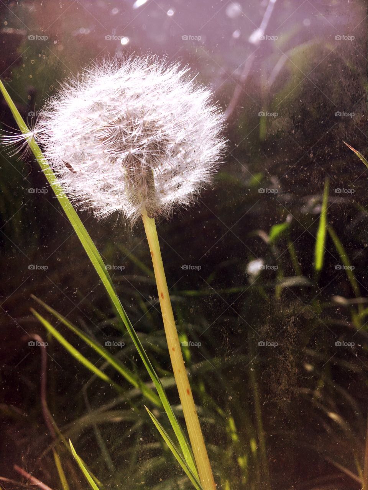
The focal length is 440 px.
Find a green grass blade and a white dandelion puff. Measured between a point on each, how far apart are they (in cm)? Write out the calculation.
Green grass blade: pixel (104, 355), depth ≈ 12.9 cm
White dandelion puff: pixel (131, 138), depth ≈ 10.2 cm
Gap across the image ≈ 5.8 cm
Depth gap = 12.9 - 10.2 = 2.7 cm
Distance = sqrt(gap across the image^2 + depth gap^2) = sqrt(5.8^2 + 2.7^2) = 6.4 cm
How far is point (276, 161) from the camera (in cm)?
12.9
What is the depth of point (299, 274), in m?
0.129
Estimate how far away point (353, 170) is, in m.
0.130
